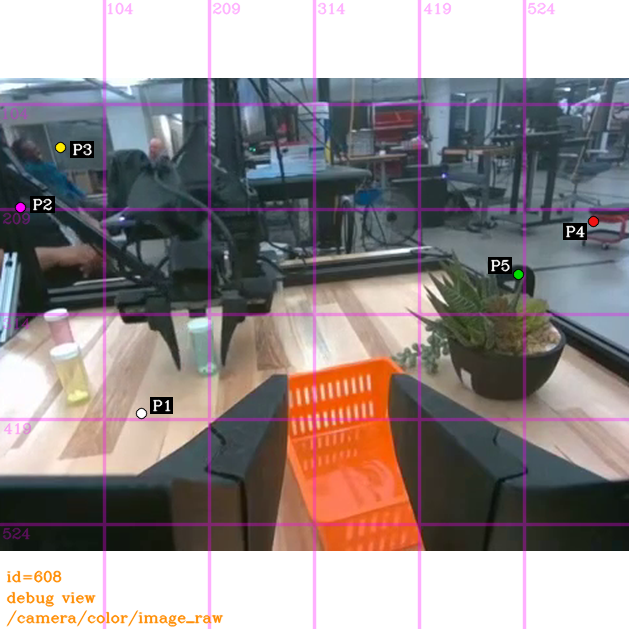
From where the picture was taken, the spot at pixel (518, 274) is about fifty-nine centimetres away.
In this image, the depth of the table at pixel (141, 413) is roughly forty-two centimetres.
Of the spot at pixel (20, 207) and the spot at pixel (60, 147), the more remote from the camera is the spot at pixel (60, 147).
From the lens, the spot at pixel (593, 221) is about three hundred thirty-three centimetres away.
